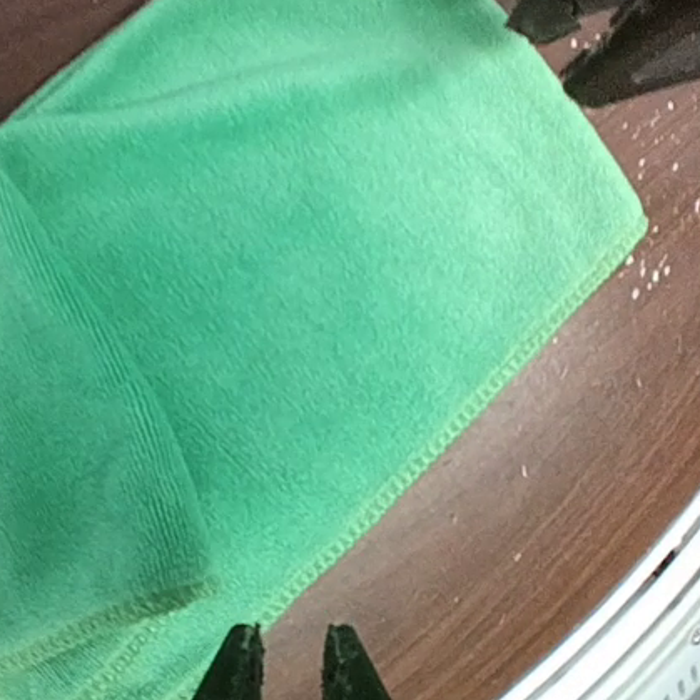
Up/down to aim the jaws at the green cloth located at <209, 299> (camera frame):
up
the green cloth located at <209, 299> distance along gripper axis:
3 inches
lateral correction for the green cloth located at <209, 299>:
left
